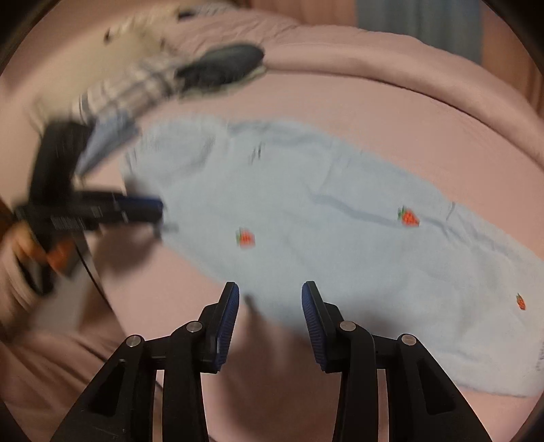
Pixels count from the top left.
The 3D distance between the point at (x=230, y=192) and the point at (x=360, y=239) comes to 12.1cm.
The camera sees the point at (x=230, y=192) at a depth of 19.1cm.
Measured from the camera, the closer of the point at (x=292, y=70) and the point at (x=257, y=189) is the point at (x=257, y=189).
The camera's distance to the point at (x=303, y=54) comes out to 41.5cm.
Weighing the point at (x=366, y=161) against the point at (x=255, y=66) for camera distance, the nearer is the point at (x=366, y=161).
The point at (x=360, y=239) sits 13.8cm from the camera.
